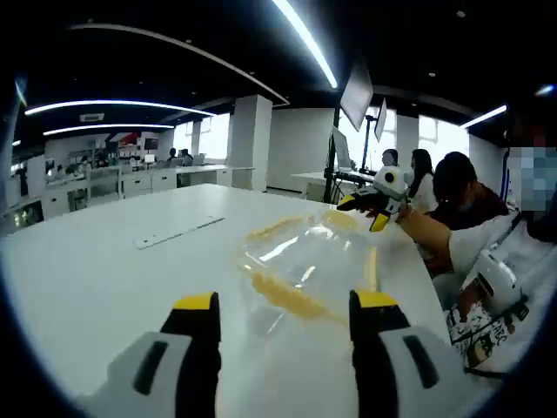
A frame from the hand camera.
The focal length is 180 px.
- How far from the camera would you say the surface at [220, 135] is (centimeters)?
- 493.2 centimeters
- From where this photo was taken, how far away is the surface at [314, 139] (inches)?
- 179.4 inches
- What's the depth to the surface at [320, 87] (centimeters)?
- 334.6 centimeters
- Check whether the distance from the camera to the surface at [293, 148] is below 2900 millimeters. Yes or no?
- no
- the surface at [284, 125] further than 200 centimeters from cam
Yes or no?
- yes
